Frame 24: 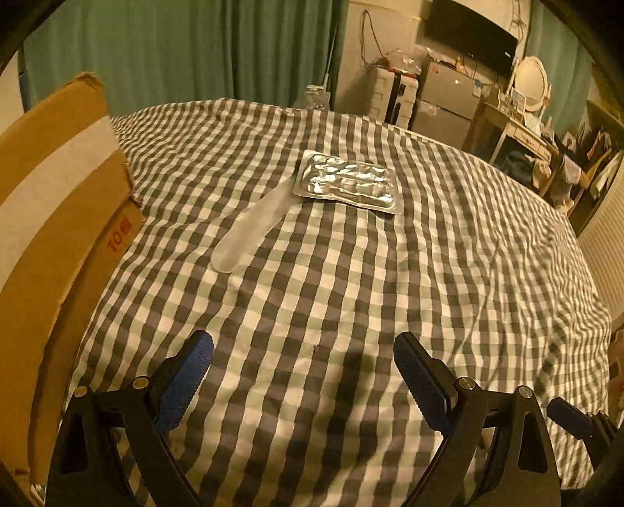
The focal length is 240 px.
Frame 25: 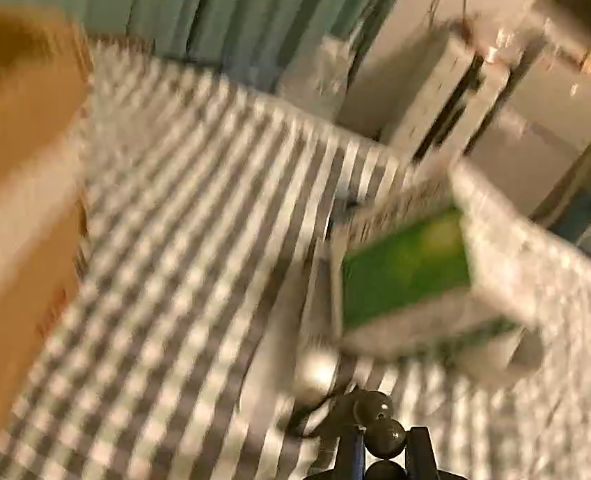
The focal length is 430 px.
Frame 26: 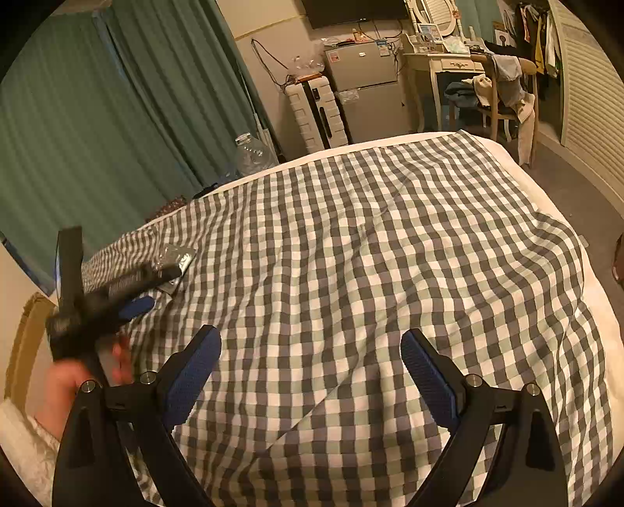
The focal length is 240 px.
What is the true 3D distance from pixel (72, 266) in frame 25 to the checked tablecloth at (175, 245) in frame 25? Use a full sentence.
Taking depth into account, pixel (72, 266) in frame 25 and the checked tablecloth at (175, 245) in frame 25 are 8.5 cm apart.
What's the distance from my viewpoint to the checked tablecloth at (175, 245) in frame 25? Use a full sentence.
Seen from the camera, the checked tablecloth at (175, 245) in frame 25 lies at a depth of 26.0 cm.
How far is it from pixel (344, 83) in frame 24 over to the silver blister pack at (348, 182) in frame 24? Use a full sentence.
Measured in 3D, the distance from pixel (344, 83) in frame 24 to the silver blister pack at (348, 182) in frame 24 is 175.0 cm.
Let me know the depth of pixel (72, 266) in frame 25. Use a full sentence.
The depth of pixel (72, 266) in frame 25 is 18.0 cm.
